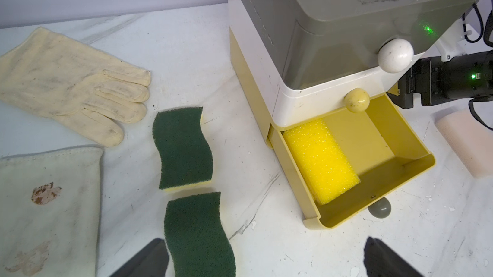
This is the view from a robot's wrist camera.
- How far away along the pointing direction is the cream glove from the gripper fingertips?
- 26.3 centimeters
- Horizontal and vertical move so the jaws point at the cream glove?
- left by 32.3 centimeters, then up by 1.2 centimeters
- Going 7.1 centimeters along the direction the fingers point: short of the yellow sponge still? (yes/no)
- yes
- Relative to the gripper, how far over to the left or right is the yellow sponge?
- right by 9.1 centimeters
